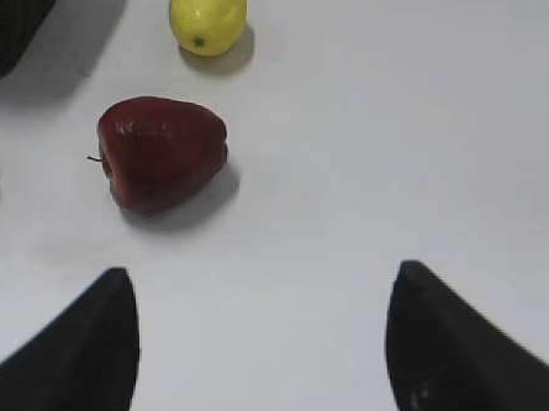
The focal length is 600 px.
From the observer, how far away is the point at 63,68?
486mm

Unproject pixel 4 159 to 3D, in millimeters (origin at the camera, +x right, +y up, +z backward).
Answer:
(-191, 32, -428)

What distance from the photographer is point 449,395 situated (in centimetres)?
8.8

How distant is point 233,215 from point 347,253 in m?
0.08

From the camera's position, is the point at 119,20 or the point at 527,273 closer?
the point at 527,273

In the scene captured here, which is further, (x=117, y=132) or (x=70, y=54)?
(x=70, y=54)

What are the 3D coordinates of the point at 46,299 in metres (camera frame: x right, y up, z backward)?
(-0.137, -0.056, -0.367)

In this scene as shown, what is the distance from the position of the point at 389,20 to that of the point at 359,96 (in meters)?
0.11

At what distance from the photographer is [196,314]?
367 mm

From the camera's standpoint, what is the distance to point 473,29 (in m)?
0.55

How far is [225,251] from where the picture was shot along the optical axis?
394 mm

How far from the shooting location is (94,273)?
37.9 cm

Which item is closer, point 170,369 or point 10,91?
point 170,369

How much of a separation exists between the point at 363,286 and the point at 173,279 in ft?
0.39

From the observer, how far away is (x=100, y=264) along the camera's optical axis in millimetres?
383

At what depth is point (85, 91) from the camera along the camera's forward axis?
472 mm

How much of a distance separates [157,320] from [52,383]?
11.36 inches

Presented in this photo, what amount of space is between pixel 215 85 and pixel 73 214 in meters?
0.16

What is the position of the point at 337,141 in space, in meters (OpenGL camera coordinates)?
(0.048, 0.049, -0.456)

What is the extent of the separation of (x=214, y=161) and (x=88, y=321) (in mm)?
286

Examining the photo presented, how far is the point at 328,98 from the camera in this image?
19.02 inches
